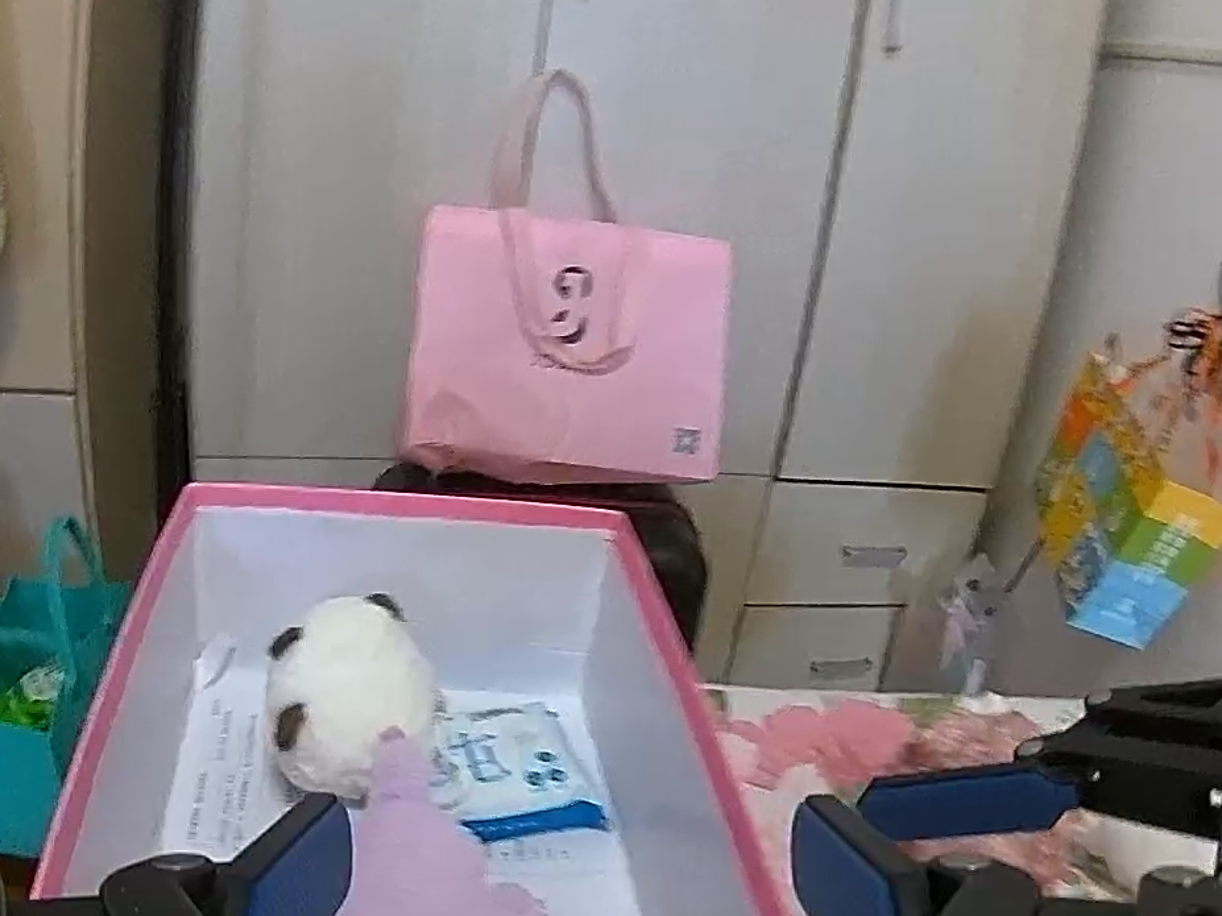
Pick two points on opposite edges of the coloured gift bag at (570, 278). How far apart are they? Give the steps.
Actual size ≈ 31.5 cm
Edge pixels: (419, 267), (728, 290)
Size in pixels = √((728 − 419)² + (290 − 267)²) = 310 px
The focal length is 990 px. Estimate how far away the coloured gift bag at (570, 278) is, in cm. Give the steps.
Distance from the camera = focal length × actual size ÷ size in pixels = 990 × 31.5 ÷ 310 = 100.6 cm
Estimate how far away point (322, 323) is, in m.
1.019
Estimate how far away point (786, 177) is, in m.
1.021
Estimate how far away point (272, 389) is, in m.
1.046
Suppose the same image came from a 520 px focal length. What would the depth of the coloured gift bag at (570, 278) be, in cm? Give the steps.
Distance from the camera = focal length × actual size ÷ size in pixels = 520 × 31.5 ÷ 310 = 52.8 cm
